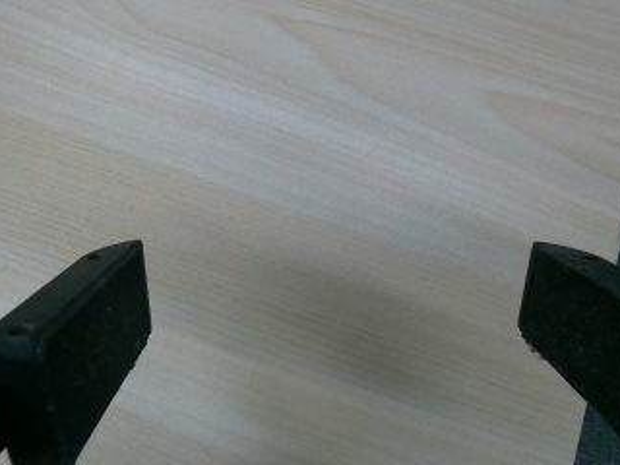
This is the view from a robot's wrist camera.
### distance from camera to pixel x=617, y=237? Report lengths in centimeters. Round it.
15 cm

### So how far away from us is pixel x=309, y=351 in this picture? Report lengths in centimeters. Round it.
14 cm

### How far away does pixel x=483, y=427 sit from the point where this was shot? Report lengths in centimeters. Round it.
14 cm

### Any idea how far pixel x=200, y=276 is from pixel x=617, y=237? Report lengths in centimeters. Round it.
15 cm

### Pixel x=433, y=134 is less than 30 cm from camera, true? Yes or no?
Yes

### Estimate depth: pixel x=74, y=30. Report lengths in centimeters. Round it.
16 cm

